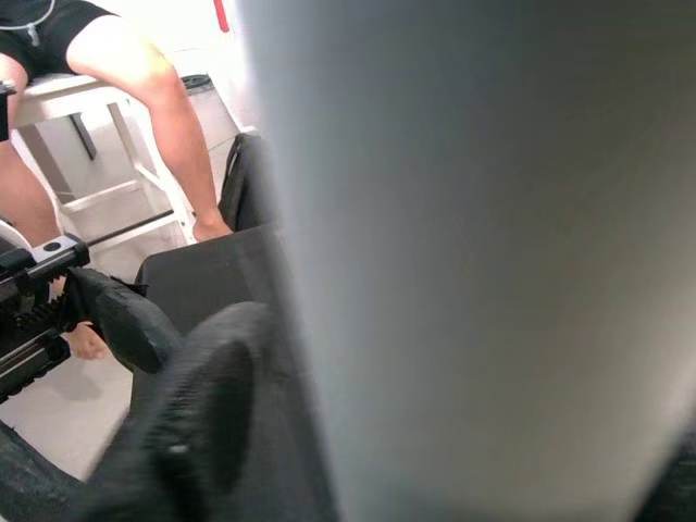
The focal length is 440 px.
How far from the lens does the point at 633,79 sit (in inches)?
1.69

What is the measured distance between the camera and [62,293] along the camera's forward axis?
17.3 cm

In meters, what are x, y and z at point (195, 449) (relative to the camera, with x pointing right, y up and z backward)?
(-0.022, -0.028, -0.063)

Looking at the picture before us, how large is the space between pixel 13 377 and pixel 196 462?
12.6cm

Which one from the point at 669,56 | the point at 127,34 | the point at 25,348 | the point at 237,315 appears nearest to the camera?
the point at 669,56

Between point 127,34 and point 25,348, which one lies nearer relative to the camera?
point 25,348

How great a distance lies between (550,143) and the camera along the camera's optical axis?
4.6 cm

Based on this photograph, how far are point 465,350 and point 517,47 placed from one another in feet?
0.116

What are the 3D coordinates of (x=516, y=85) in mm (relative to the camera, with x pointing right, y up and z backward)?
(17, 17, -44)

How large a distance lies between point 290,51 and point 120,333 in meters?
0.152

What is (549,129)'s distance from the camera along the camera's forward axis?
0.149ft

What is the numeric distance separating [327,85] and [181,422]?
0.050m

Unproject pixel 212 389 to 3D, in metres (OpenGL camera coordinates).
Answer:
(-0.021, -0.021, -0.068)

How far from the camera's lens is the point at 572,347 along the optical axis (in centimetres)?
5.6

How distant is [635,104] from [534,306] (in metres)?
0.024

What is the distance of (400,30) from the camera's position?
0.044m

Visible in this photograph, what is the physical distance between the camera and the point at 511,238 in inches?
1.98

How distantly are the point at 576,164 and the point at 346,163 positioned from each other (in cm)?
2.5

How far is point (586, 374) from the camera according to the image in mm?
57

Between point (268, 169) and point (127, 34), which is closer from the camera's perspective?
point (268, 169)

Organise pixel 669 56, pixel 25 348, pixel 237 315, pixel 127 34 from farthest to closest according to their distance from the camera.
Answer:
pixel 127 34 → pixel 25 348 → pixel 237 315 → pixel 669 56

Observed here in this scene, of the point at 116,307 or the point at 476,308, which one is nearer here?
the point at 476,308

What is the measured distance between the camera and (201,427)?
0.066m
